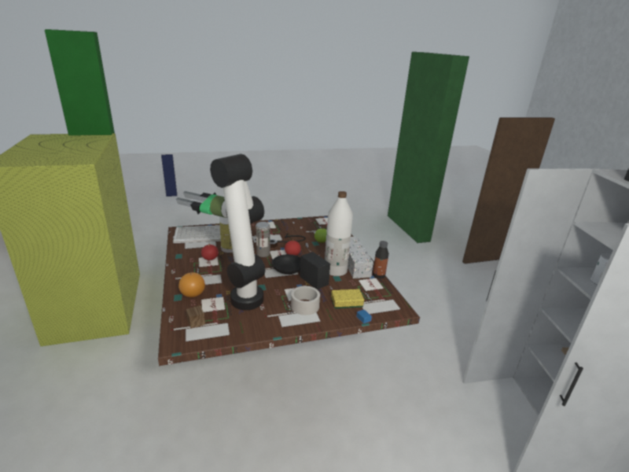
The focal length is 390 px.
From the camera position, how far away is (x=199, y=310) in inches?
45.78

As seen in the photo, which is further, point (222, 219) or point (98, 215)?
point (98, 215)

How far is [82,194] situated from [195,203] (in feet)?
2.637

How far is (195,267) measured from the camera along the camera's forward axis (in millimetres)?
1449

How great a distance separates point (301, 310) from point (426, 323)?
1.373 m

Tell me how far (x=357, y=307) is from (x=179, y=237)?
809mm

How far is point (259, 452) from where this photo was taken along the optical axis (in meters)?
1.577

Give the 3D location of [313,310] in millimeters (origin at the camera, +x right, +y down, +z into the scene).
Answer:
(-4, 234, 1237)

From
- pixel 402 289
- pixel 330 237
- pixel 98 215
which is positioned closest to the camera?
pixel 330 237

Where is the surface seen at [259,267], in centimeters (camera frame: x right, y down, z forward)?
(-17.2, 9.7, 121.9)

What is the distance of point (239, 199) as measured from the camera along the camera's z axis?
1.123m

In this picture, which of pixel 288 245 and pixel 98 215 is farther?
pixel 98 215

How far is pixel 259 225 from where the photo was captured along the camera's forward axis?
4.894 ft

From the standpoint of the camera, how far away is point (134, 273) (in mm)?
2475

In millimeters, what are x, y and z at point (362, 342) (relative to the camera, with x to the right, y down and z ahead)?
(270, 594, 2185)

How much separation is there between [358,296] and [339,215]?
0.282 m

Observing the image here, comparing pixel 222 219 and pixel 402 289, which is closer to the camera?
pixel 222 219

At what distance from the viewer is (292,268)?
1.472m

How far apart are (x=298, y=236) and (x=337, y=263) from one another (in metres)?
0.342

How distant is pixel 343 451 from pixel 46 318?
62.09 inches

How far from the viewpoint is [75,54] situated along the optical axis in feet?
6.519

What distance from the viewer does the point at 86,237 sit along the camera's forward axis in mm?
1845

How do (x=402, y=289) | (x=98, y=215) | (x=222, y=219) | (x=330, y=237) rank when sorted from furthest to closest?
(x=402, y=289) → (x=98, y=215) → (x=222, y=219) → (x=330, y=237)
